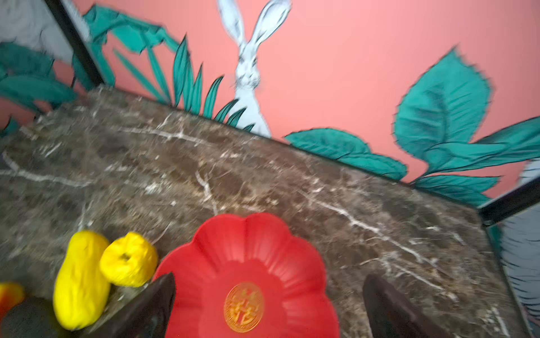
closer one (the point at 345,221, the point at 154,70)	the point at 345,221
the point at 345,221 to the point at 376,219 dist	2.8 inches
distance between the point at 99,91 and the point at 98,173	13.7 inches
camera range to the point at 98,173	15.9 inches
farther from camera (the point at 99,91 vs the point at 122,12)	the point at 99,91
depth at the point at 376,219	16.0 inches
